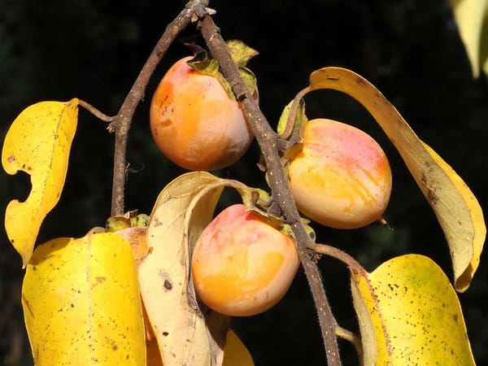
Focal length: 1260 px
Compute the depth of the yellow leaf at (424, 173) in camera coordinates. (in centimetres)
44.0 cm

Distance of the ripening persimmon at (198, 119) from the lens? (in centimetres)
47.0 cm

To pick up the ripening persimmon at (198, 119), how wide is it across? (in centimetres)
4.2 cm

Distance of the yellow leaf at (424, 173) relative to the ripening persimmon at (198, 119)? (in centimetres)
8.8 cm

